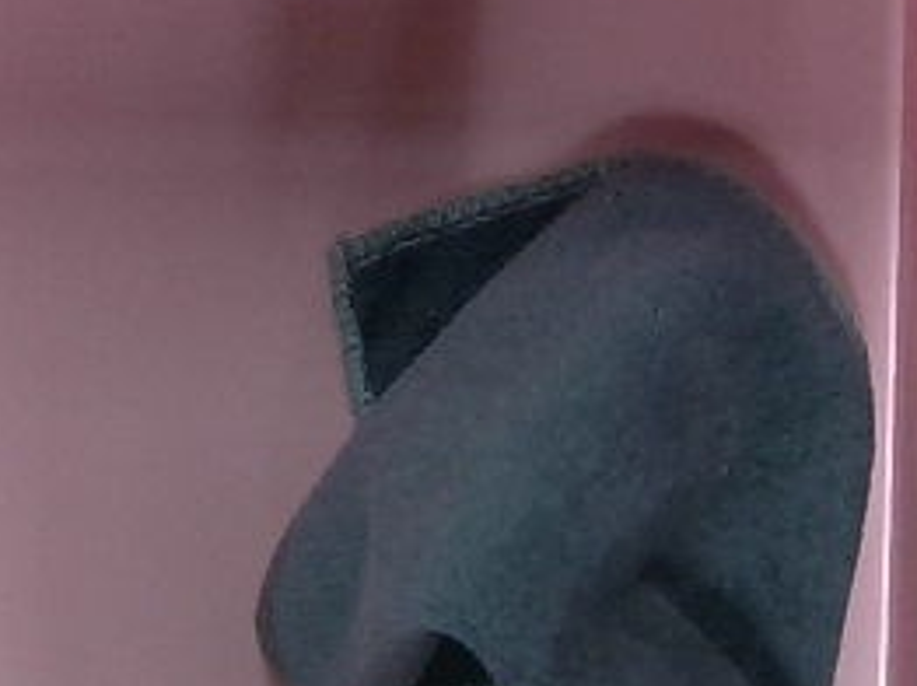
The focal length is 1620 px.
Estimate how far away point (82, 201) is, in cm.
33.3
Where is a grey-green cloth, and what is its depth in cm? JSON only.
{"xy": [586, 516], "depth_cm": 27.1}
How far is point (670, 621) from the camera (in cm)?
29.4
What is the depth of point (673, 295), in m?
0.288
